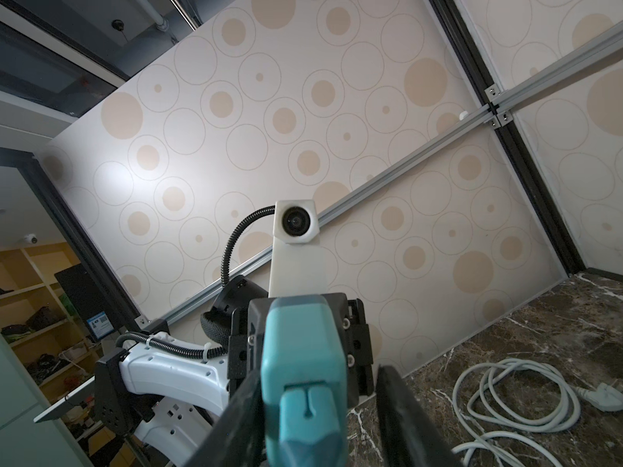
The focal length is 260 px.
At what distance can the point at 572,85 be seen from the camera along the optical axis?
0.443 metres

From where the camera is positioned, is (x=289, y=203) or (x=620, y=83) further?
(x=620, y=83)

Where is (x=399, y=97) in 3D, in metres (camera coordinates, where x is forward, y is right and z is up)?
(0.629, 0.217, 0.313)

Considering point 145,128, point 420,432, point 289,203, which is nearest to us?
point 420,432

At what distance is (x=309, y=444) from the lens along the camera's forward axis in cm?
6.4

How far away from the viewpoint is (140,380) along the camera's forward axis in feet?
1.117

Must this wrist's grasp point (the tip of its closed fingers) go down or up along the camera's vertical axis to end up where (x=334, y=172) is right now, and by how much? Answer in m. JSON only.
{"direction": "up", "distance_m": 0.194}

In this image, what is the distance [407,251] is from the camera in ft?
2.188

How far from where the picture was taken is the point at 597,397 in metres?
0.353

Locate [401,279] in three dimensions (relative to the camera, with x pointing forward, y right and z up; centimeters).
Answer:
(67.5, 23.6, -11.1)

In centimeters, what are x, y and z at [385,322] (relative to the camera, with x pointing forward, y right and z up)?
(68.9, 19.9, -22.2)

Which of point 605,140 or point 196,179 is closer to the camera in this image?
point 605,140

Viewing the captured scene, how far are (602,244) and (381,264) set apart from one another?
1.555 ft

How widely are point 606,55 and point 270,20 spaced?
0.630m

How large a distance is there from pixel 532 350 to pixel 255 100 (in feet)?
2.574

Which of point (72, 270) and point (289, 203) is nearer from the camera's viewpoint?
point (289, 203)

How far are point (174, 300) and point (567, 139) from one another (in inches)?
38.05

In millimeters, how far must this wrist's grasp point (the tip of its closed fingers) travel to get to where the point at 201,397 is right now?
283

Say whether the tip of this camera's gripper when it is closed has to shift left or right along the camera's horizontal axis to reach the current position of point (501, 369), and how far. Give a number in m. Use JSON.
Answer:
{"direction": "right", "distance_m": 0.366}

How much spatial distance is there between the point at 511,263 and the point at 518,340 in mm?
206

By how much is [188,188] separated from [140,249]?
0.652 ft

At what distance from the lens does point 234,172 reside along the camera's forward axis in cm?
66.8

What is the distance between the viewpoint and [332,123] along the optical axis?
2.110ft

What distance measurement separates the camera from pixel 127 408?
352 mm

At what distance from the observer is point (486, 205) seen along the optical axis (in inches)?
25.38

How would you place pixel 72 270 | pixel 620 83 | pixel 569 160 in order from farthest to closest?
pixel 72 270
pixel 569 160
pixel 620 83

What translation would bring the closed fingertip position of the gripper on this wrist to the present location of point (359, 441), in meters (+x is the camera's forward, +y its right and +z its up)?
(0.463, 0.100, -0.366)
